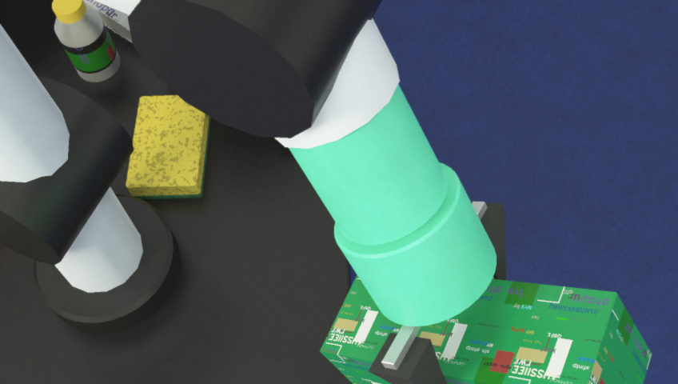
Input: Find the depth of the bottle at (85, 40). Measure in inches.
Output: Close to 36.1 inches.
Input: How far off is the sponge at (168, 150) from whoever took this picture? Measure in inches.
Output: Roughly 34.9 inches from the viewpoint.
Input: How much distance separates the camera from the point at (676, 283)? Measure in inches.
Output: The point at (676, 283) sits about 60.0 inches away.
Input: Compute the depth of the point at (151, 237) in camera coordinates. Measure in inches.
Output: Around 32.7 inches.
Input: What's the depth to the point at (129, 229)? Measure in inches.
Output: Roughly 31.2 inches.
Input: Where along the depth axis is the point at (44, 83), counting from the camera? Measure in inches.
Output: Roughly 26.9 inches.
Input: What's the depth to the point at (337, 30)? Measure in inches.
Output: Depth: 16.5 inches.
